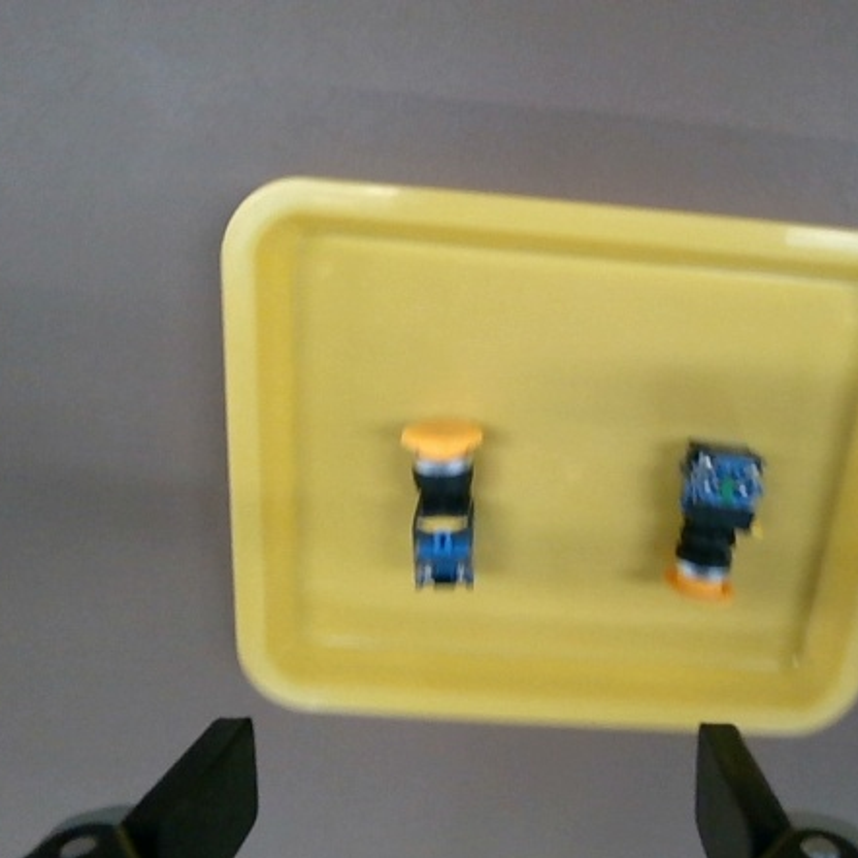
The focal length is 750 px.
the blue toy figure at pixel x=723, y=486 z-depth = 366mm
